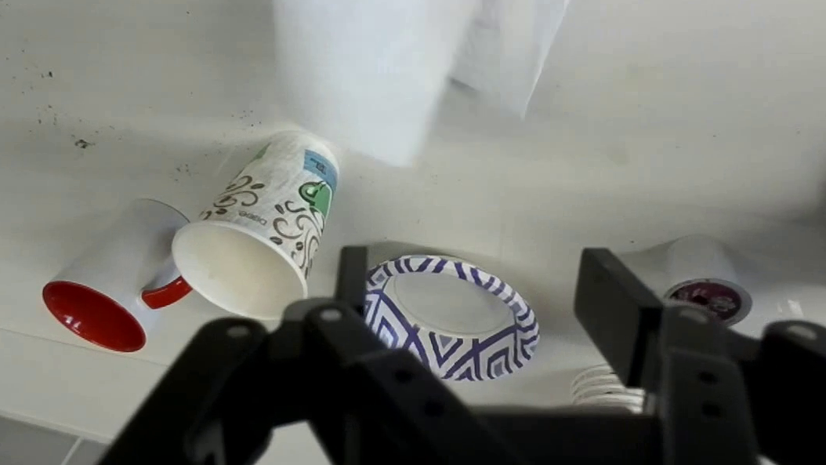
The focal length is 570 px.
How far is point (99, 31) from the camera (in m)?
0.401
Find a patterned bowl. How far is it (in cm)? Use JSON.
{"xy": [447, 314], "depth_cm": 50.3}
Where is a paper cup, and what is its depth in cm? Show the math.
Position in the image: (245, 249)
Endpoints: (207, 299), (336, 169)
Size in the image = √((336 - 207)² + (299 - 169)²) = 183 px
Actual size ≈ 12.6 cm
Distance from the camera = focal length · actual size / size in the image = 570 · 12.6 / 183 = 39.2 cm
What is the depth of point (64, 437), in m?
0.699
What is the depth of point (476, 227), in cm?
42.9
